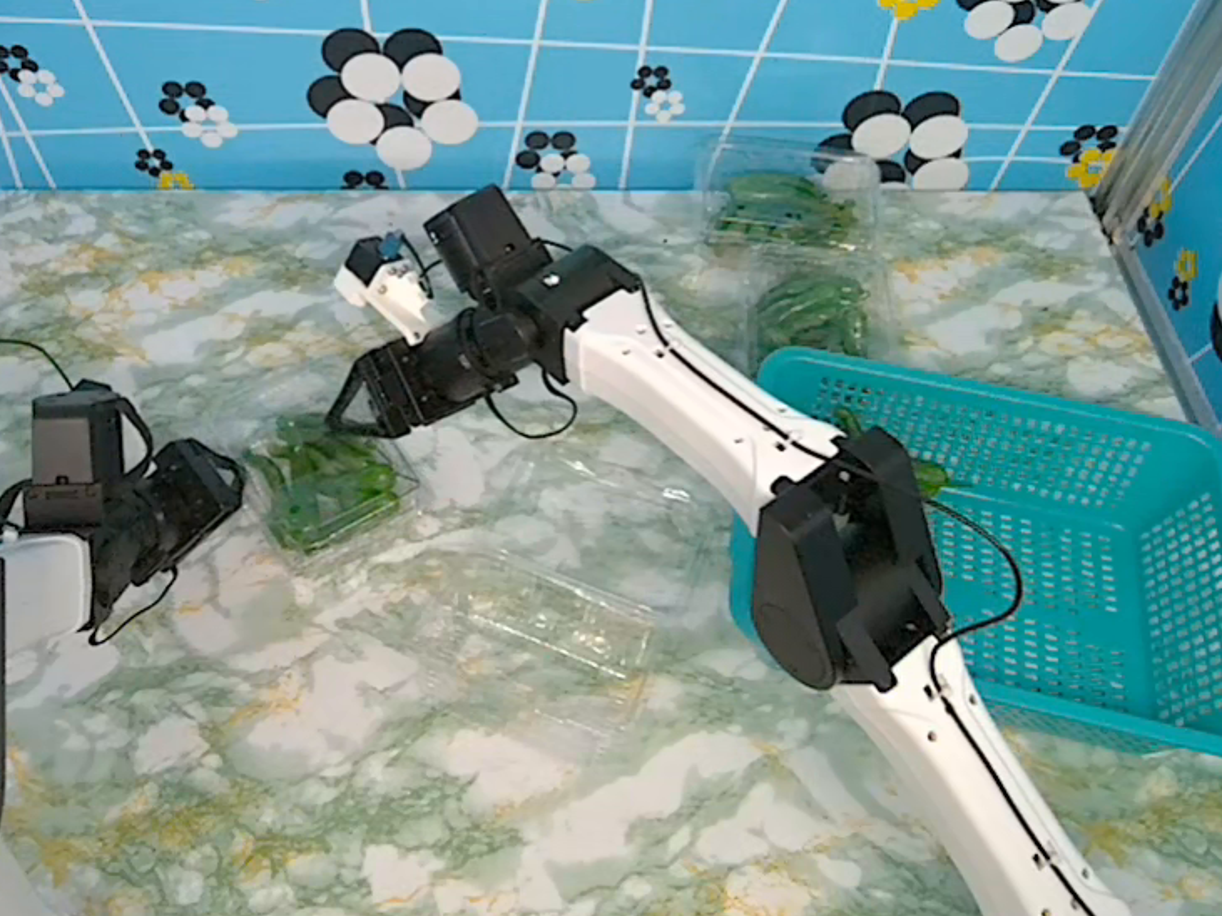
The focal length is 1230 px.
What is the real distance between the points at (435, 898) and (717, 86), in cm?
75.4
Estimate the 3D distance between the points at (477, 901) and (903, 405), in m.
0.491
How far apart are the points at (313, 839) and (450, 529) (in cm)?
25.8
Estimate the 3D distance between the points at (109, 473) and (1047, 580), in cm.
71.9
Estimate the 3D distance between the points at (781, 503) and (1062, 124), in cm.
74.4
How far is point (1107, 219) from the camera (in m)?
1.241
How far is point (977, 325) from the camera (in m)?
1.135
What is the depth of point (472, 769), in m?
0.878
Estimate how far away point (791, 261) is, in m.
1.117
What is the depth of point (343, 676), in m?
0.924
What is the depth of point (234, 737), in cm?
89.3
